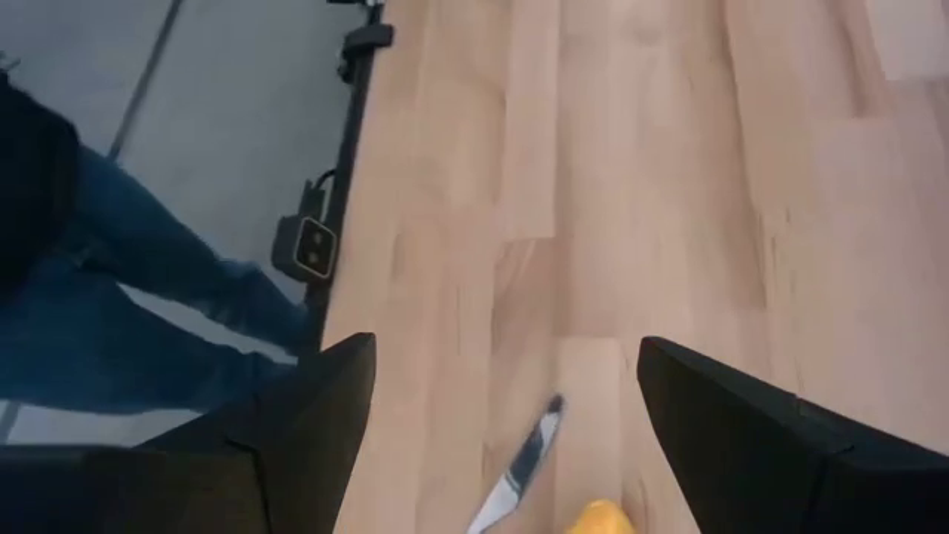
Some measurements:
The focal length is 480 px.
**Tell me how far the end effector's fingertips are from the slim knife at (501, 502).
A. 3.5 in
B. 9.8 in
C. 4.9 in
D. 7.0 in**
B. 9.8 in

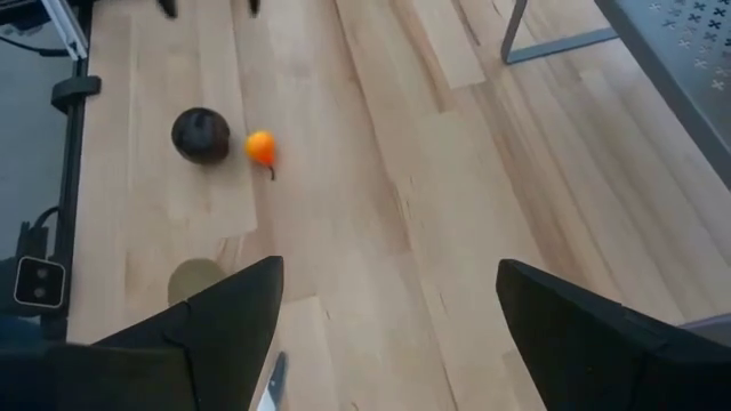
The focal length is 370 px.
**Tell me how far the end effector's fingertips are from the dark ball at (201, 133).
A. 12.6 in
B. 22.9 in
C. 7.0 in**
A. 12.6 in

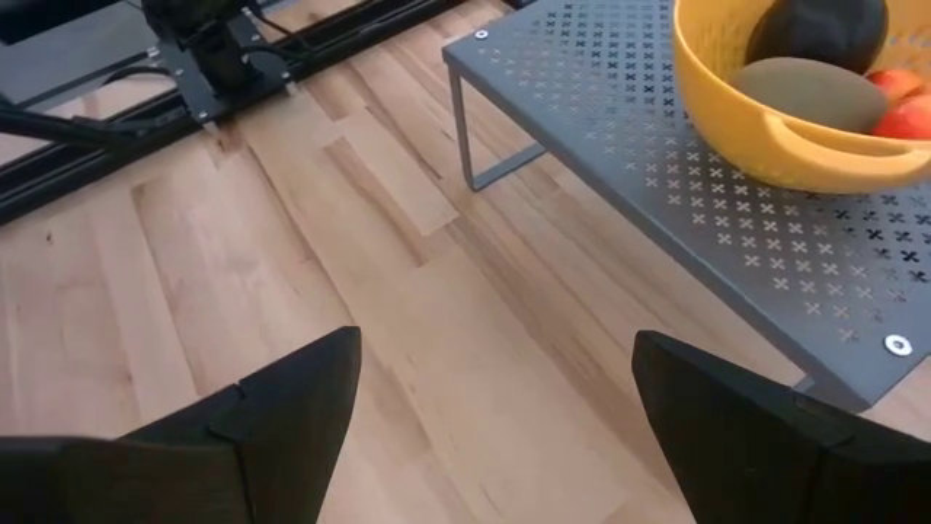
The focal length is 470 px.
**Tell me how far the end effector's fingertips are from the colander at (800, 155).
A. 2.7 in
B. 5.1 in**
B. 5.1 in

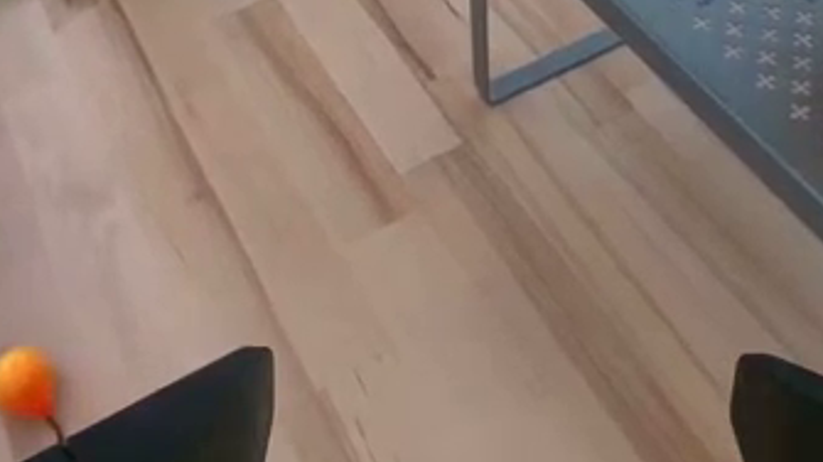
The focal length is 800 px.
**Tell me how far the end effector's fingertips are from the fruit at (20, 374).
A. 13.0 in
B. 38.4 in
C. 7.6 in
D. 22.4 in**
A. 13.0 in

